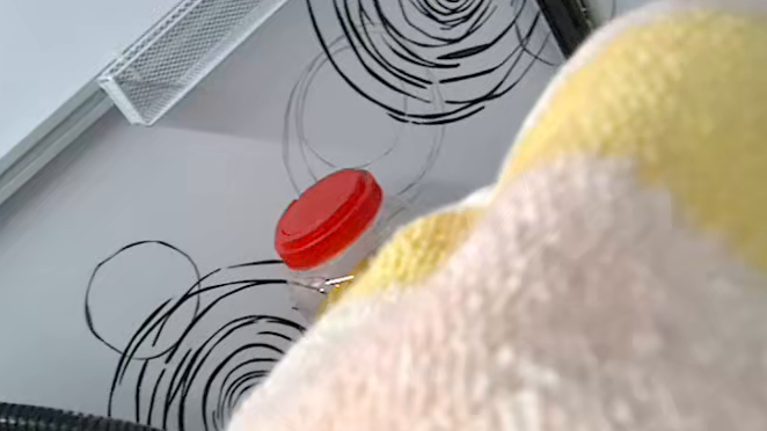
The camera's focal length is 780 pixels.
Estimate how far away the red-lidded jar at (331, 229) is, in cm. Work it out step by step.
Physical span ≈ 10.7 cm
Edge pixels: (288, 273), (378, 183)
Span in the image = √((378 − 288)² + (273 − 183)²) = 127 px
Depth = focal length × physical span ÷ span in the image = 780 × 10.7 ÷ 127 = 65.7 cm
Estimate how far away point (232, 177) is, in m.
0.818
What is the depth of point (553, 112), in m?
0.075
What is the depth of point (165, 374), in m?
0.832
